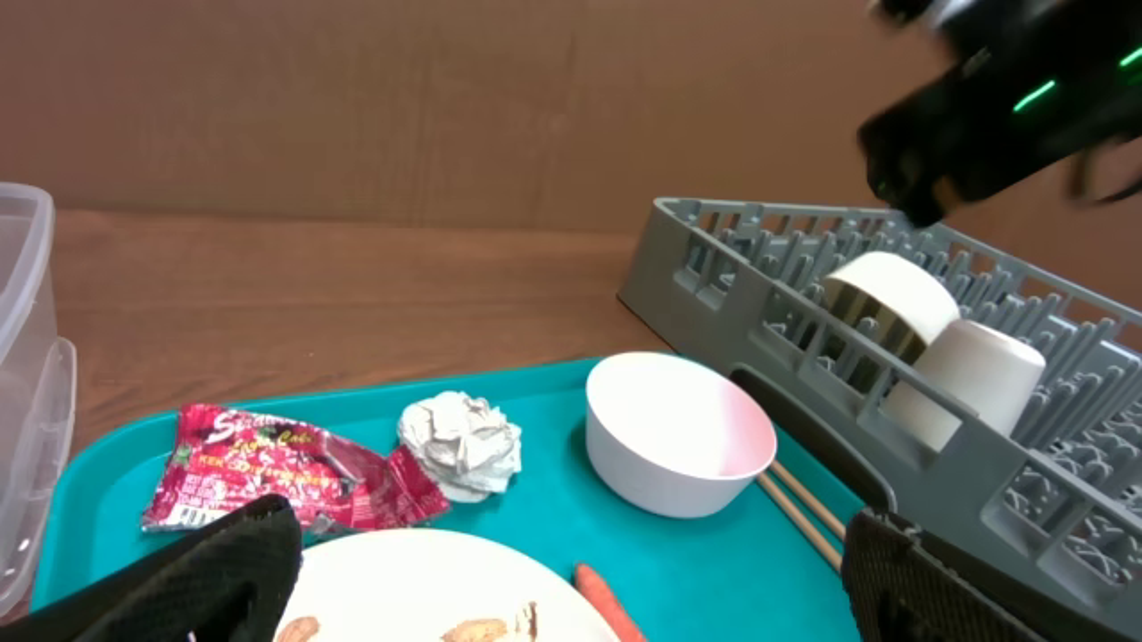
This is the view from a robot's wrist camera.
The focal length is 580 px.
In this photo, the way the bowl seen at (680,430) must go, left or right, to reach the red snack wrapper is left.
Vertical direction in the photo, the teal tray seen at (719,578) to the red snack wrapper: up.
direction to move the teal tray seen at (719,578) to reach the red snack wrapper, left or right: left
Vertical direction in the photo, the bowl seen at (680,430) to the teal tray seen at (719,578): down.
